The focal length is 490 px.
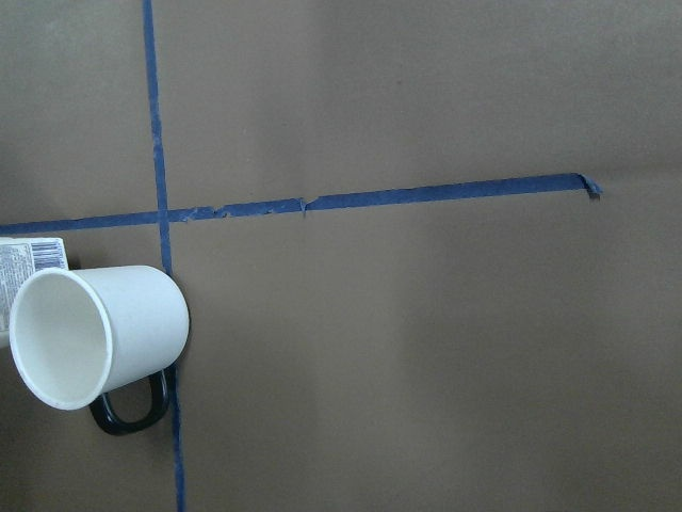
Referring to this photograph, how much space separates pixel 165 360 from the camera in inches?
14.70

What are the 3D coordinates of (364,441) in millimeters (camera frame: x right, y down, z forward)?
(17, 132, 347)

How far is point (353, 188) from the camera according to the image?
1.117ft

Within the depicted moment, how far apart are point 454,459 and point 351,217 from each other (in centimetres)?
17.6

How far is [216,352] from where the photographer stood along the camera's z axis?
38.7 cm

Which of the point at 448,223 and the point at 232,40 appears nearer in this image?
the point at 448,223

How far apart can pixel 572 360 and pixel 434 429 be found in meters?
0.10

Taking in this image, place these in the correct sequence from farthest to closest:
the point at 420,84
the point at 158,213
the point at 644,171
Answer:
1. the point at 158,213
2. the point at 420,84
3. the point at 644,171

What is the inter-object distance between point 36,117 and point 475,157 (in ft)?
1.27

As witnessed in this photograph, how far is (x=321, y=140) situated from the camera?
0.35 metres

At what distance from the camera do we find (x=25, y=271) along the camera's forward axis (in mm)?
379

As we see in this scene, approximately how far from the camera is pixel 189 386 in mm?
398

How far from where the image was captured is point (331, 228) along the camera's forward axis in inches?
13.68

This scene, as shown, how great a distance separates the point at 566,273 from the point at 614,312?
0.03m

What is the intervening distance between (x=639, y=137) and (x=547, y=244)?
78 mm

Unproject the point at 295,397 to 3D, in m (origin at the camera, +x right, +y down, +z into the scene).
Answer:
(-0.034, 0.106, 0.365)

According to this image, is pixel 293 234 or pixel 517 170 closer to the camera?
pixel 517 170

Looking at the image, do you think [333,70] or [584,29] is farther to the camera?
[333,70]

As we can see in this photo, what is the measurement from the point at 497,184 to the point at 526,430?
156mm

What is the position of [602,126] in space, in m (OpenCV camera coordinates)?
(0.152, -0.074, 0.285)

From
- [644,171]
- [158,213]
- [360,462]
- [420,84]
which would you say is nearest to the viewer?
[644,171]

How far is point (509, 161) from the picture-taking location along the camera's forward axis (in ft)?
1.00

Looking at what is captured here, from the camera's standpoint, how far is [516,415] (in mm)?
310
